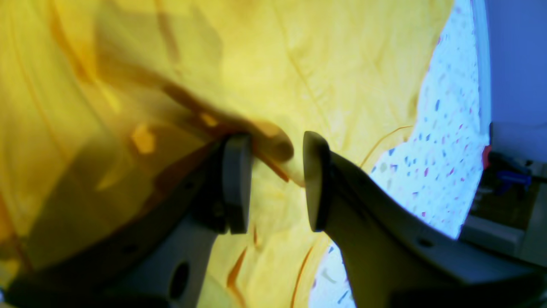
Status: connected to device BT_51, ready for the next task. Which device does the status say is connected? BT_51
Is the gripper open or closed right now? The gripper is partly open, with a gap between its tips.
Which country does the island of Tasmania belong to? Tasmania belongs to Australia.
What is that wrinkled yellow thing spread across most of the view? A piece of yellow fabric
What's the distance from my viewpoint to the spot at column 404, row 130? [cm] 23.1 centimeters
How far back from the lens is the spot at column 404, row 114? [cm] 22.4 centimeters
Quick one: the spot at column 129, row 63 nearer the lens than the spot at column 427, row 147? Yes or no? yes
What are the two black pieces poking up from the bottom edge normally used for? They are used for grasping and holding things.
